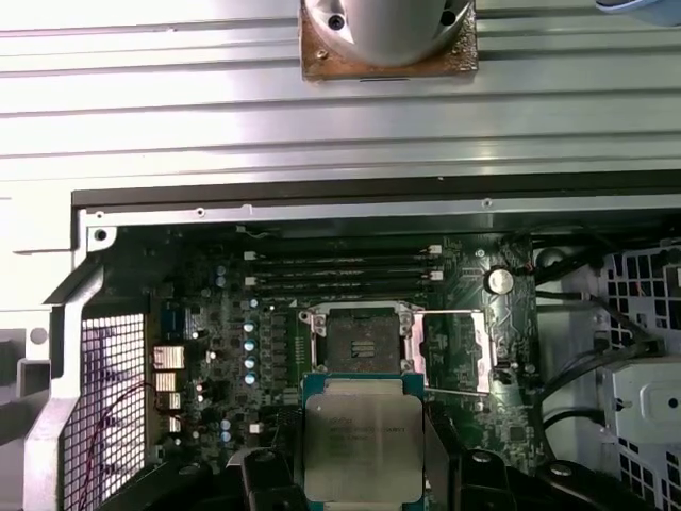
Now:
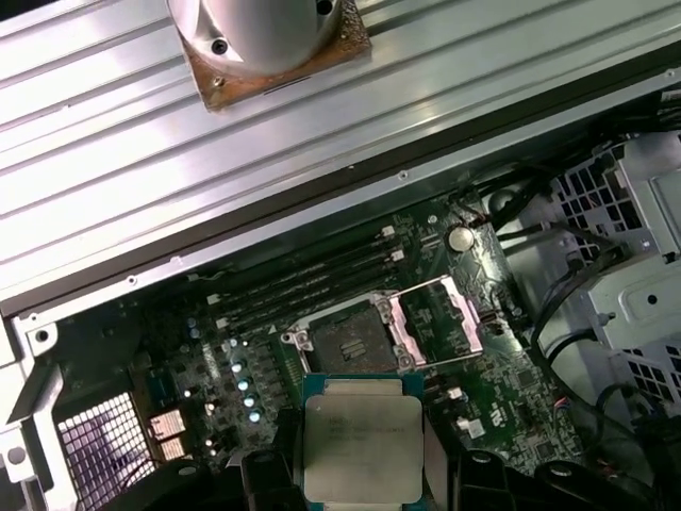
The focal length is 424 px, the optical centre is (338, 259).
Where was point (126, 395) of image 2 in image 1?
[141, 316]
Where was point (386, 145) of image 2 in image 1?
[459, 168]
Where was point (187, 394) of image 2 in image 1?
[195, 335]
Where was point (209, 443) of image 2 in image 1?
[199, 388]
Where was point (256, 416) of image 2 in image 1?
[251, 379]
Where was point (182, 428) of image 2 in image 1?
[180, 366]
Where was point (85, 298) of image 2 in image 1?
[153, 214]
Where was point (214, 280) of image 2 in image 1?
[256, 239]
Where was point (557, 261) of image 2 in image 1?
[584, 334]
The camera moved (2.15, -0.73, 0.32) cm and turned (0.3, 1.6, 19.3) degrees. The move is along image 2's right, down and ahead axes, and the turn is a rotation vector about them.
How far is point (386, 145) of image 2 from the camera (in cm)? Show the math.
Same point in image 1: (459, 168)
Lens distortion: small
Without the rotation = (459, 168) rotated by (-0.3, -1.6, -19.3) degrees = (410, 138)
Disparity in x = 410 - 386 = 24 px
Pixels from centre = 410 - 338 = 72 px
Depth = (focal length * move right - pixels from centre * move ahead) / disparity = (424 * 2.15 - 72 * 0.32) / 24 = (911.6 - 23.04) / 24 = 888.56 / 24 = 37.0 cm
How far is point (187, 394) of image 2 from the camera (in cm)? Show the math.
Same point in image 1: (195, 335)
Lens distortion: small
Without the rotation = (195, 335) rotated by (-0.3, -1.6, -19.3) degrees = (216, 383)
Disparity in x = 216 - 187 = 29 px
Pixels from centre = 216 - 338 = -122 px
Depth = (focal length * move right - pixels from centre * move ahead) / disparity = (424 * 2.15 - (-122) * 0.32) / 29 = (911.6 - (-39.04)) / 29 = 950.64 / 29 = 32.8 cm
